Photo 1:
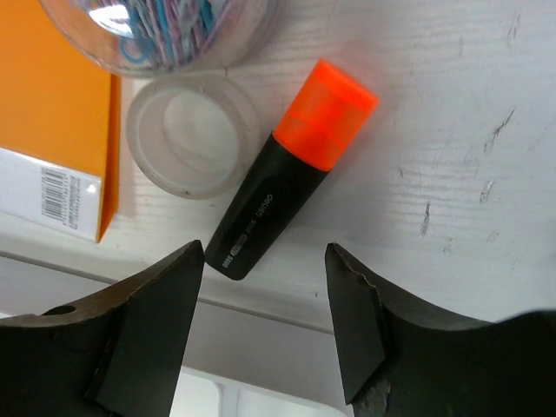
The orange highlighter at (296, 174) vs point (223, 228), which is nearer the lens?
the orange highlighter at (296, 174)
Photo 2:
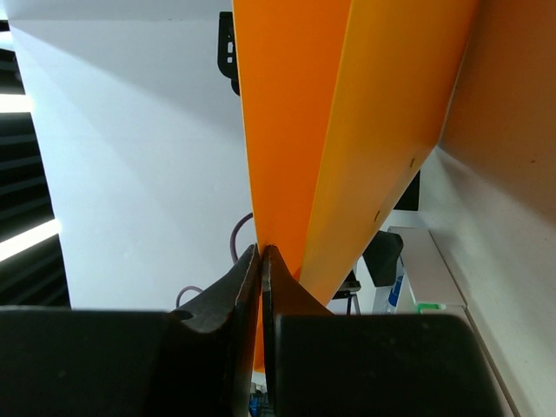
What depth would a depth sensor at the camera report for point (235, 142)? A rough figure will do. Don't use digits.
eight hundred ninety-three millimetres
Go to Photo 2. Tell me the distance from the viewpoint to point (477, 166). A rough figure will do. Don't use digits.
two hundred eighty-one millimetres
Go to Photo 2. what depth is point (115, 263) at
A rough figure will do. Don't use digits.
one thousand fifty-six millimetres
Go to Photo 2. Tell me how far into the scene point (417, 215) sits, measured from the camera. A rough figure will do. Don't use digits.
four hundred forty-four millimetres
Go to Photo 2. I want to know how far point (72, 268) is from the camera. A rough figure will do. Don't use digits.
one thousand seventy-seven millimetres
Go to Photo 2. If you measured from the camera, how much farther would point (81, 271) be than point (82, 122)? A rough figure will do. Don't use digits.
one hundred eighty-five millimetres
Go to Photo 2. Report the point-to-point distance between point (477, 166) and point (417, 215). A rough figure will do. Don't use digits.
one hundred sixty-eight millimetres
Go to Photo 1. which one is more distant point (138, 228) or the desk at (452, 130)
point (138, 228)
